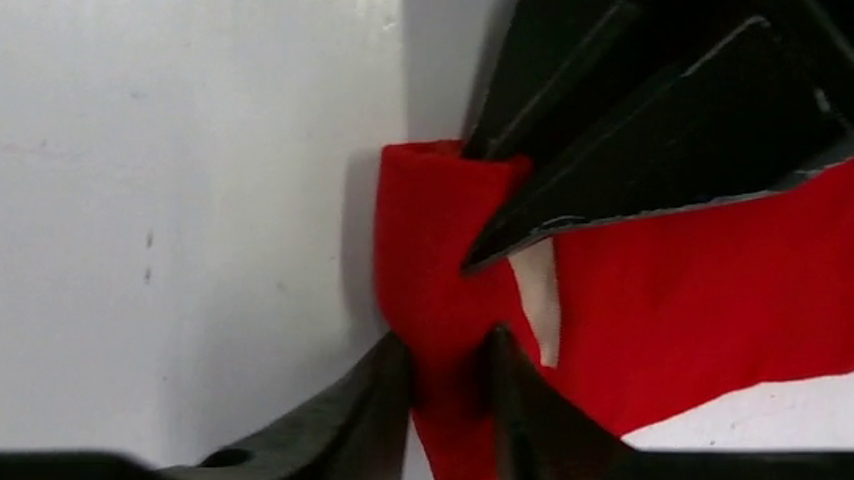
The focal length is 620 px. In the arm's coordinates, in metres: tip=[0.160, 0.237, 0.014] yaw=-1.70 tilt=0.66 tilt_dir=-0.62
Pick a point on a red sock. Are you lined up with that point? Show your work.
Red sock: at (824, 277)
Spot straight below the gripper: (449, 342)
Gap right in the image ≈ 0.118 m
Gap up in the image ≈ 0.002 m
Image right, in the arm's axes = (cos(yaw), sin(yaw)) = (cos(-1.70), sin(-1.70)) = (-0.129, -0.992)
Image up, in the arm's axes = (-sin(yaw), cos(yaw)) = (0.992, -0.129)
Move = gap right · image right + gap up · image up = 0.118 · (-0.129, -0.992) + 0.002 · (0.992, -0.129) = (-0.013, -0.117) m
Goal = tip + move = (0.160, 0.237) + (-0.013, -0.117) = (0.147, 0.120) m
Distance to move = √((-0.013)² + (-0.117)²) = 0.118 m
Lined up (within 0.02 m)? 0.118 ≥ 0.02, so no
